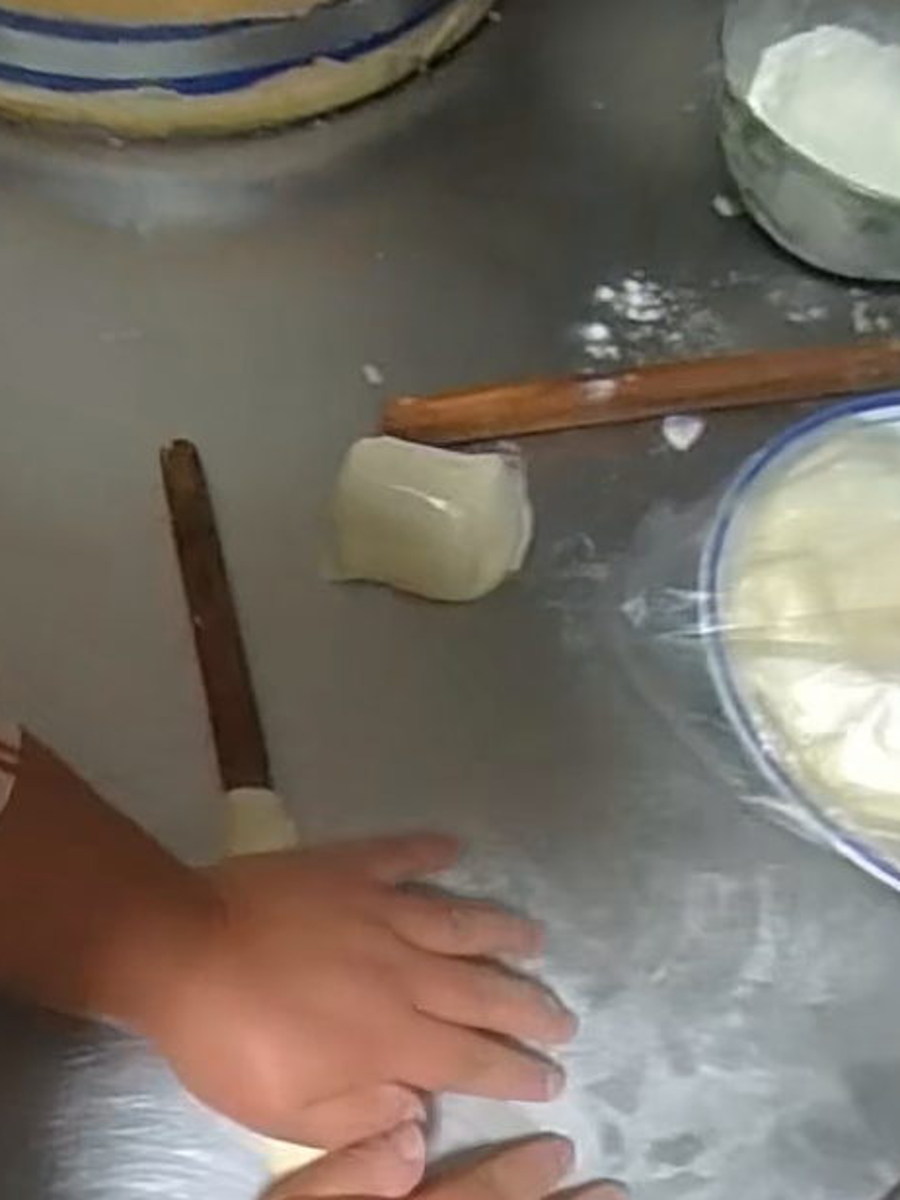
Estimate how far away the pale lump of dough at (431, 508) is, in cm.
52.3
